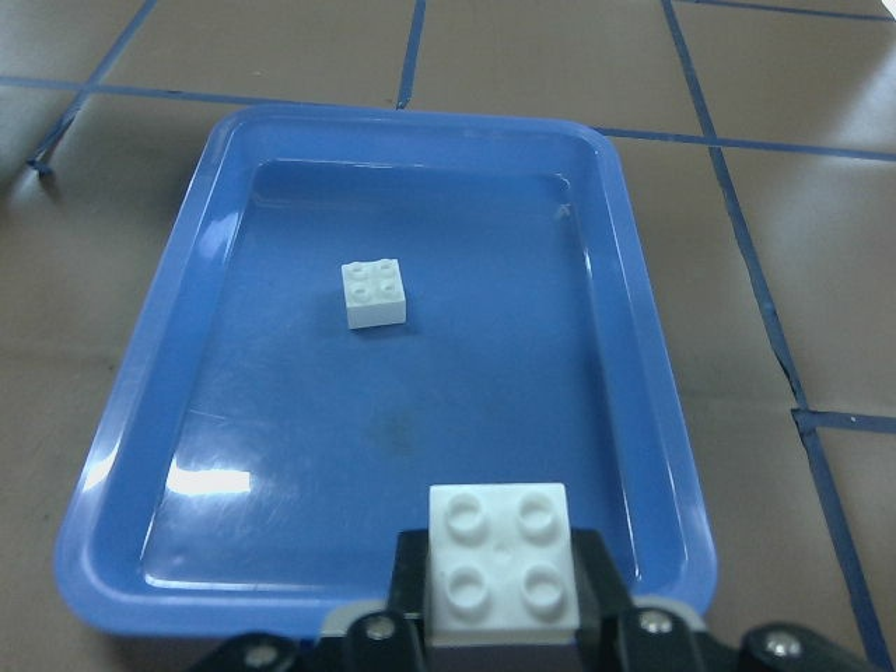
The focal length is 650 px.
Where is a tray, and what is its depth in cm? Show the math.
Position in the image: (272, 440)
Endpoints: (121, 371), (669, 371)
Apparent size = 669 − 121 = 548 px
Physical size ≈ 26.3 cm
Depth = focal length × physical size / apparent size = 650 × 26.3 / 548 = 31.2 cm
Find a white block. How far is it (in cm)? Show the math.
Position in the image: (501, 580)
Endpoints: (499, 484), (503, 642)
Apparent size = √((503 − 499)² + (642 − 484)²) = 158 px
Physical size ≈ 3.4 cm
Depth = focal length × physical size / apparent size = 650 × 3.4 / 158 = 14.0 cm
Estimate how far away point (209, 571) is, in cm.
27.9
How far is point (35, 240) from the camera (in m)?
0.395
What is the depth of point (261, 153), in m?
0.447
